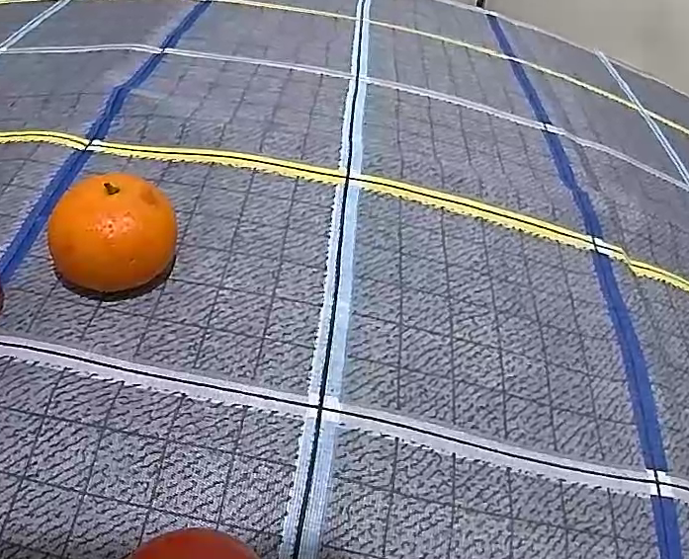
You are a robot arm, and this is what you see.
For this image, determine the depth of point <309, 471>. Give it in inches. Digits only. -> 5.5
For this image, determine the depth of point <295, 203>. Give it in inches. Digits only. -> 8.6
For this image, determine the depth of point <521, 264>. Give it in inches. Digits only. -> 8.7
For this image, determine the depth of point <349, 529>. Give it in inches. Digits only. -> 5.2
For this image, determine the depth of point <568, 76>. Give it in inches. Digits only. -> 16.2
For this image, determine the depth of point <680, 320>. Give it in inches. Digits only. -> 8.8
